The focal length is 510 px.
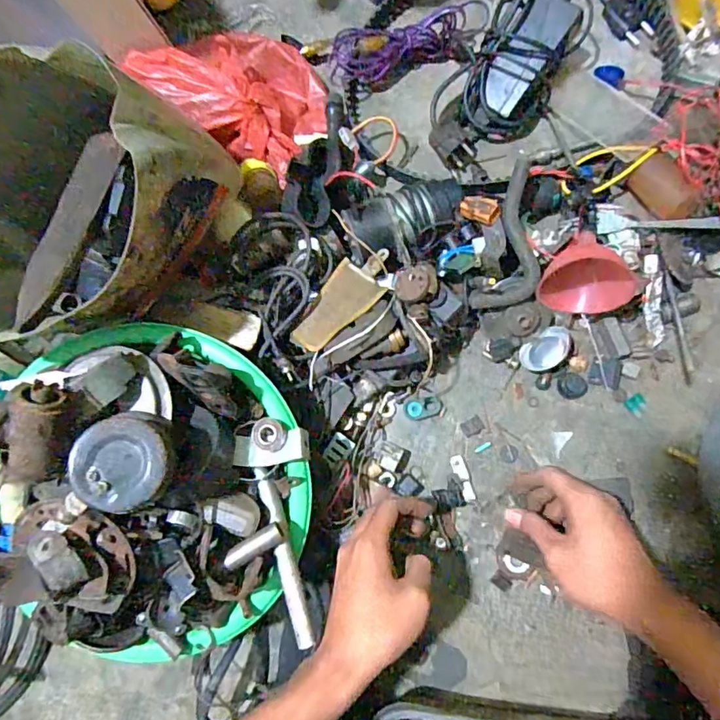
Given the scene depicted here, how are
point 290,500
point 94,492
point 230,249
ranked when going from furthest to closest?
point 230,249
point 290,500
point 94,492

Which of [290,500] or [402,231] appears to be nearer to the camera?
[290,500]

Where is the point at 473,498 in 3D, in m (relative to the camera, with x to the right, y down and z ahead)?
(0.112, 0.137, 0.507)

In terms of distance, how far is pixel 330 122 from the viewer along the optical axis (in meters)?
0.526

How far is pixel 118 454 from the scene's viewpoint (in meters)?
0.324

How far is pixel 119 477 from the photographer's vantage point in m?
0.321

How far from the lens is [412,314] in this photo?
0.459m

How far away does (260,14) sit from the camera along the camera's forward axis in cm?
58.9

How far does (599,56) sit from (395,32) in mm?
217

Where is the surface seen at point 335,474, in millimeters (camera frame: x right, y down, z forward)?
(-24, 112, 496)

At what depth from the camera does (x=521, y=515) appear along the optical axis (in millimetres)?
451

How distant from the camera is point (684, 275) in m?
0.504

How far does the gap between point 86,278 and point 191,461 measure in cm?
16.1

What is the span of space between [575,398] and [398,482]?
0.193m

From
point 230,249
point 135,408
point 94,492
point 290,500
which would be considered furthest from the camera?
point 230,249

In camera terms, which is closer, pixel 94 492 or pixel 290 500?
pixel 94 492

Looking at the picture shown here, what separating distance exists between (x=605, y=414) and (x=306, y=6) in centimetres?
55.5

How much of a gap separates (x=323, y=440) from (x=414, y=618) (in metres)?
0.185

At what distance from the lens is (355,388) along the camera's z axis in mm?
507

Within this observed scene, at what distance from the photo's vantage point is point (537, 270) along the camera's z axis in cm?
47.0

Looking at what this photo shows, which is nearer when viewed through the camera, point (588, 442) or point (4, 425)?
point (4, 425)

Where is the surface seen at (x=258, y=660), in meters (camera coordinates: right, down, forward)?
(-0.100, 0.298, 0.502)

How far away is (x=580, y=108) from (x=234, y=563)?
542mm
